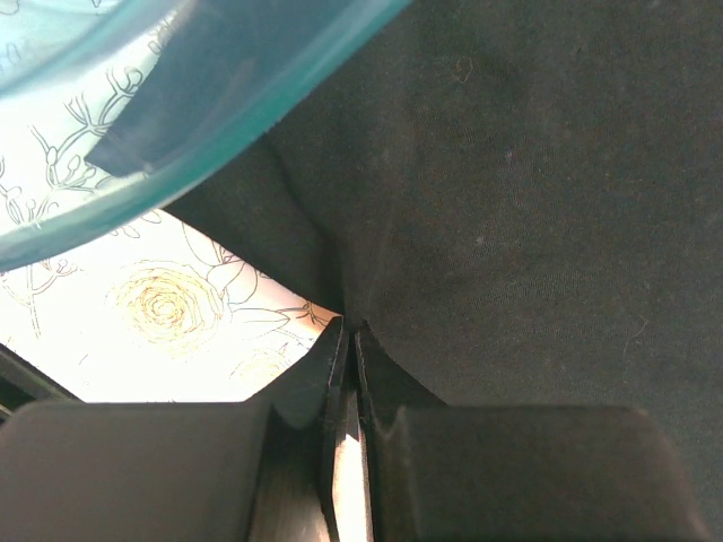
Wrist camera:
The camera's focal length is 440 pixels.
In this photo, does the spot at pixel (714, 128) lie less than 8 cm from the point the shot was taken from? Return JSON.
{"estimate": false}

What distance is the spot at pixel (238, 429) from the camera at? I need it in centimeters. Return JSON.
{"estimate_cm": 3.3}

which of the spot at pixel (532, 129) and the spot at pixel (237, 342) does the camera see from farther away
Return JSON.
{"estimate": "spot at pixel (237, 342)"}

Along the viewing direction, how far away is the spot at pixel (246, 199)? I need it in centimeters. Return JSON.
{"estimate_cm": 13.0}

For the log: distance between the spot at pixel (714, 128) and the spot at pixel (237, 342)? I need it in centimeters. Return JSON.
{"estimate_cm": 15.5}

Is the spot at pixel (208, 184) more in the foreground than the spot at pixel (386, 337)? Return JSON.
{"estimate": true}

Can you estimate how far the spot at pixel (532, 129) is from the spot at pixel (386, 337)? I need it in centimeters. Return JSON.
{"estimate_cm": 7.8}

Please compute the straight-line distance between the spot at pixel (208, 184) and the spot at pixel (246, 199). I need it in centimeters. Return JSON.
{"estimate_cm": 1.1}

